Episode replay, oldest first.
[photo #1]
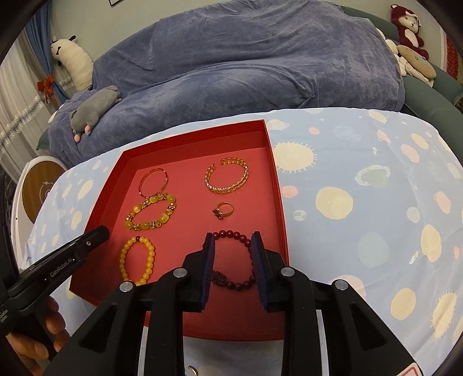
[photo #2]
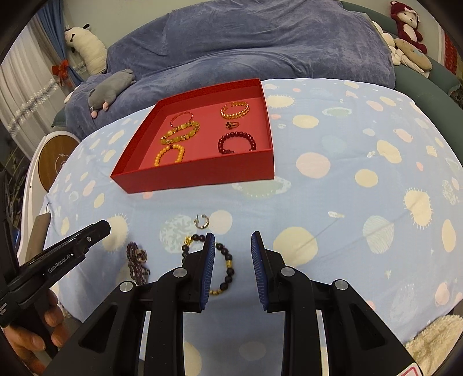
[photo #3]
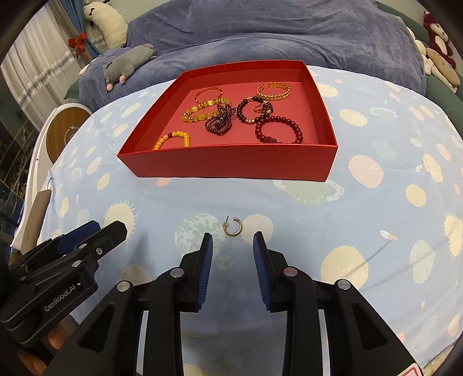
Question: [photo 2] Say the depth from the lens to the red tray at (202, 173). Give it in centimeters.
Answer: 21.7

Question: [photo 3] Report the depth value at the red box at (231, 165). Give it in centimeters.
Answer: 17.1

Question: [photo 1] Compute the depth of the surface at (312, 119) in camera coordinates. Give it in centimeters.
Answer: 28.6

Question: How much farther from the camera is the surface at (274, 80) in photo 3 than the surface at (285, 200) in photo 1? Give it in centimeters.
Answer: 8.9

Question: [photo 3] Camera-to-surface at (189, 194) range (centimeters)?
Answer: 19.2

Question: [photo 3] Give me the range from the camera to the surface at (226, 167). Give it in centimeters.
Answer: 17.4

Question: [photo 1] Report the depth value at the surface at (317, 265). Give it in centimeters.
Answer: 14.7

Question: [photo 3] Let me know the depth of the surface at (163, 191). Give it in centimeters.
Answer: 20.2

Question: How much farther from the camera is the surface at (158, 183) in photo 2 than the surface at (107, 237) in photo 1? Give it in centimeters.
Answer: 7.8

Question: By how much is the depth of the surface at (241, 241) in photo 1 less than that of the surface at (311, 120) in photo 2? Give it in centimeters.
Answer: 9.9

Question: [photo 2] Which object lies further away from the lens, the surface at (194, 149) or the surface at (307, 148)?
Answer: surface at (194, 149)

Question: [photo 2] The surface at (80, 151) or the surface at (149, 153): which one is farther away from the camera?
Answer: surface at (80, 151)

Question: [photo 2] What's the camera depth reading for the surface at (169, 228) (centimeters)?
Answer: 21.4

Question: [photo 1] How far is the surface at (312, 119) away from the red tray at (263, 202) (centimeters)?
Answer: 20.3

